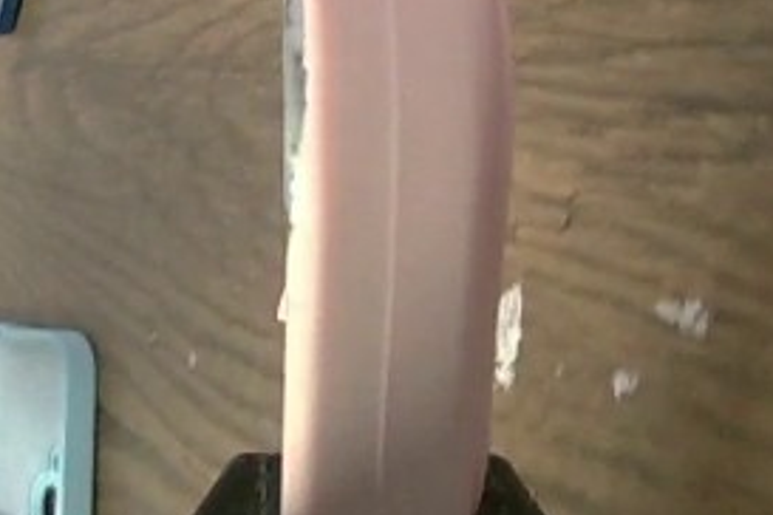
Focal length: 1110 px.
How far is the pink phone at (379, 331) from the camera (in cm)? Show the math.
Actual span ≈ 1.3 cm
Endpoints: (287, 331), (491, 331)
Span in pixels = 491 - 287 = 204 px
Depth = focal length * actual span / span in pixels = 1110 * 1.3 / 204 = 7.1 cm
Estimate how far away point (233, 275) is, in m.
0.286
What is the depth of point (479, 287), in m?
0.071
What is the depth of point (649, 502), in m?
0.174
